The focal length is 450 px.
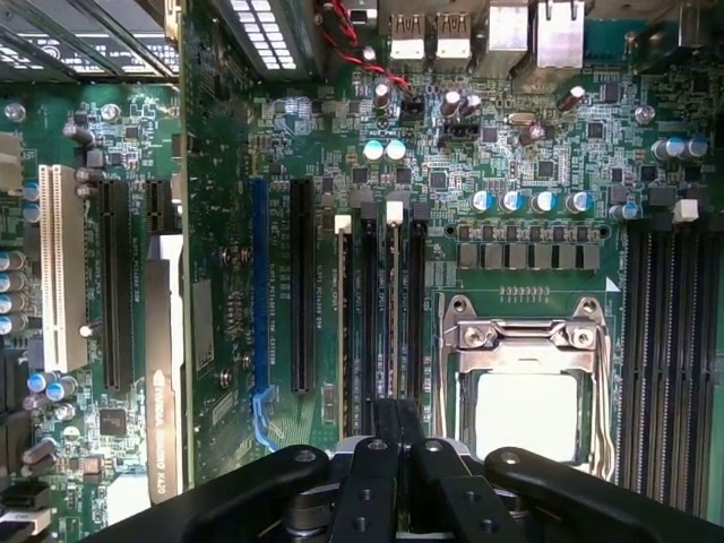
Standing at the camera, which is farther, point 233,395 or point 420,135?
point 420,135

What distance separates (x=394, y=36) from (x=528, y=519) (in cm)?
16.6

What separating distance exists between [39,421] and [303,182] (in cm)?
16.0

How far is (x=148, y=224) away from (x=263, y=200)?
0.162 feet

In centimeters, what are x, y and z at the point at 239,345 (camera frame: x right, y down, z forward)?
(-4.5, 2.6, 16.6)

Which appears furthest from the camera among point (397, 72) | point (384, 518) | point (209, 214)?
point (397, 72)

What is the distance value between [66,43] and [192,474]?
0.510 ft

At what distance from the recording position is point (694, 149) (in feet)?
0.594

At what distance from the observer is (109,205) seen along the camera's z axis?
18.6 centimetres

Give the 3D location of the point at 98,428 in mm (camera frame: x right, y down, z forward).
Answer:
(-119, 69, 199)

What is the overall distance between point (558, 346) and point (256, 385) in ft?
0.425

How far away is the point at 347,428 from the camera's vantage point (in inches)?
7.60

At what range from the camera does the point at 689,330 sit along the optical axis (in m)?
0.190

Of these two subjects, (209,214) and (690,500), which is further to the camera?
(690,500)

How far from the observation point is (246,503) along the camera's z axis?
8.5 centimetres

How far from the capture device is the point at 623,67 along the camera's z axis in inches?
7.34

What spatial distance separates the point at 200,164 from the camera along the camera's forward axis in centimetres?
13.1

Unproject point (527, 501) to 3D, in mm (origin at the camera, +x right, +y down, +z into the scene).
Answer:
(35, 48, 94)

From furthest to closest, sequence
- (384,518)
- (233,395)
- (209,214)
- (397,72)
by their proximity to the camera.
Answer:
(397,72) > (233,395) > (209,214) > (384,518)

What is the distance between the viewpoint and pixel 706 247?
0.616 ft

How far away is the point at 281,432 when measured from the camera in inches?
7.81

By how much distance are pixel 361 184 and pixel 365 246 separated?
27mm

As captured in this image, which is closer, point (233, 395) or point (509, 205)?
point (233, 395)
